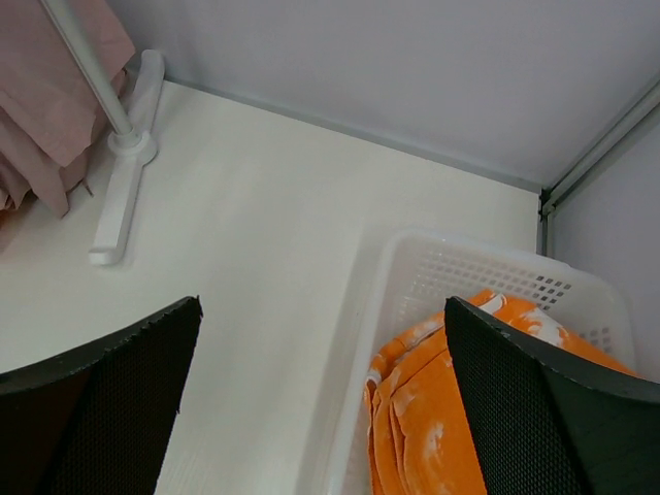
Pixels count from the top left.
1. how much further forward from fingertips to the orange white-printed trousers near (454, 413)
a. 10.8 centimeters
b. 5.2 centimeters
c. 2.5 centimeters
b.
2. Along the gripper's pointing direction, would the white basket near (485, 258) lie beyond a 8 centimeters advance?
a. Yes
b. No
a.
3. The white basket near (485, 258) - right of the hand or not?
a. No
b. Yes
b.
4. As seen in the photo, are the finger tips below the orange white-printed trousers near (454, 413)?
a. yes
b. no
b.
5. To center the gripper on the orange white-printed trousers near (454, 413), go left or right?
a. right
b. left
a.
